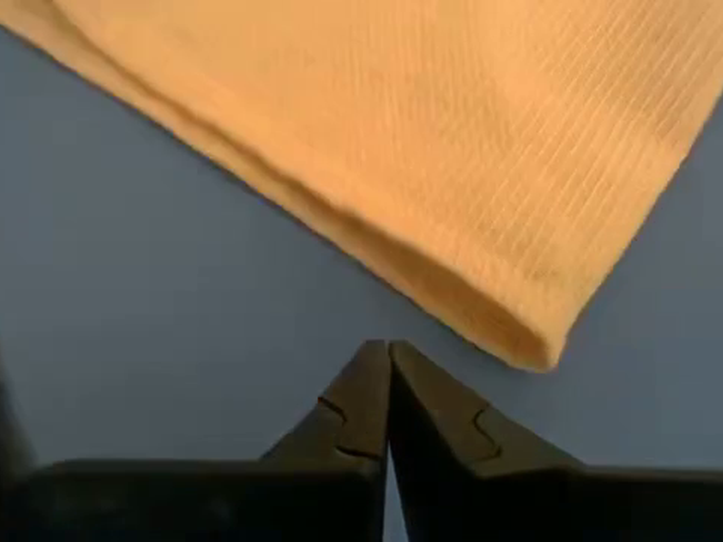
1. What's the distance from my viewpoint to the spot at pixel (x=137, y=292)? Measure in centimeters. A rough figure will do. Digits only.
13
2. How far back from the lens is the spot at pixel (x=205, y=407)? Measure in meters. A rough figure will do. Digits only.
0.13
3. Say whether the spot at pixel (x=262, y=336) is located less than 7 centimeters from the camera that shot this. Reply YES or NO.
NO
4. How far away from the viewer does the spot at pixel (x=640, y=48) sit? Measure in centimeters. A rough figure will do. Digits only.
16
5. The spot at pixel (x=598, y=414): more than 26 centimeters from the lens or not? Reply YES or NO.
NO
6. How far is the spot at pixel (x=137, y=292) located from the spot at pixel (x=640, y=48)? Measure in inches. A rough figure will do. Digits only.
7
